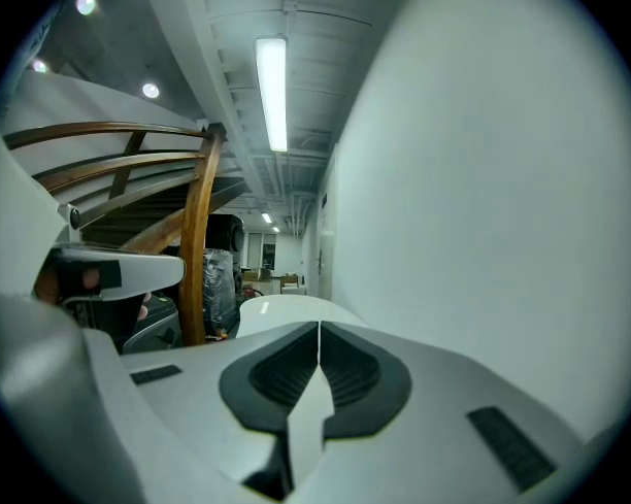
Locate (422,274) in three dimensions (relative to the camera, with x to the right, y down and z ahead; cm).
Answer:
(27.7, 6.1, 35.7)

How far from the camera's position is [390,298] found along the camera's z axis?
1.608 ft

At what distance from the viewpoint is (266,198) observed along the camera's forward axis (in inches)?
126.98

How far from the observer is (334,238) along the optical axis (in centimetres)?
122.2

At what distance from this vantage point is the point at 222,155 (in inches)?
57.43

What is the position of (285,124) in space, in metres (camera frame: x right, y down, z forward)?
(-0.269, -1.109, 1.109)

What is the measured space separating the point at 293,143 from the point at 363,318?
204.5 cm

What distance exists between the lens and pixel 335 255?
1.194m

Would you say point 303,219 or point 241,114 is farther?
point 303,219

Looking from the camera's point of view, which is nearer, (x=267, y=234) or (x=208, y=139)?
(x=208, y=139)

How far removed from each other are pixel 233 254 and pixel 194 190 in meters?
1.507

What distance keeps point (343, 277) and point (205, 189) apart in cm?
131.3

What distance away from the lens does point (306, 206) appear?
3.347 meters

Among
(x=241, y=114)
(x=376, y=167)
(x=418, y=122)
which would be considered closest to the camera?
(x=418, y=122)

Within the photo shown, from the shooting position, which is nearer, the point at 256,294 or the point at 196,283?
the point at 196,283

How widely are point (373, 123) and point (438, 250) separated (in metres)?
0.684

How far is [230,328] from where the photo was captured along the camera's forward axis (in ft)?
5.578

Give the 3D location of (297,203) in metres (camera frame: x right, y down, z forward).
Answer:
(-0.398, -1.062, 3.307)

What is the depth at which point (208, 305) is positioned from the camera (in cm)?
144.3

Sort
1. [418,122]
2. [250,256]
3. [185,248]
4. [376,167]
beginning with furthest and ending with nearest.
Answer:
[250,256] > [185,248] > [376,167] > [418,122]

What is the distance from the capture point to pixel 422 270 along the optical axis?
0.359 m

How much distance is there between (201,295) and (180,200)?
3.288 feet

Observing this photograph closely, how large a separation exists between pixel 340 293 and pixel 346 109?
142.9cm
